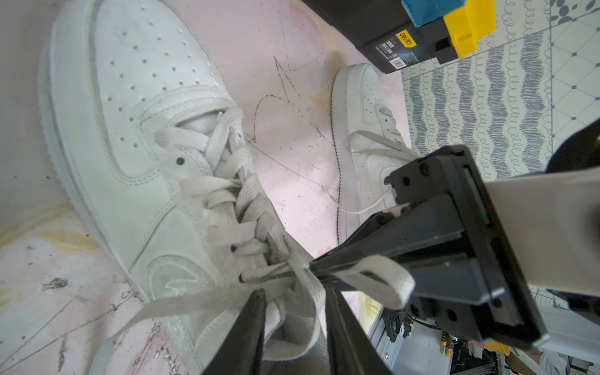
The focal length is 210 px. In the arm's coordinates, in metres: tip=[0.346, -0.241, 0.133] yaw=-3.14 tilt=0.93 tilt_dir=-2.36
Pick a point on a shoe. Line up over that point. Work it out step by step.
Shoe: at (372, 150)
Spot straight below the gripper: (282, 295)
Error right in the picture: about 0.192 m
Error up in the picture: about 0.114 m
Picture right, in the arm's axes = (cos(yaw), sin(yaw)) = (cos(-3.14), sin(-3.14)) = (-1.000, -0.002)
Picture up, in the arm's axes = (-sin(yaw), cos(yaw)) = (0.002, -1.000)
Move = error right * picture right + error up * picture up = 0.192 * (-1.000, -0.002) + 0.114 * (0.002, -1.000) = (-0.192, -0.114) m
Target = tip + move = (0.346, -0.241) + (-0.192, -0.114) = (0.154, -0.355) m
Length of the move = sqrt((-0.192)^2 + (-0.114)^2) = 0.223 m
Lined up before moving (within 0.02 m)? 0.223 >= 0.02, so no
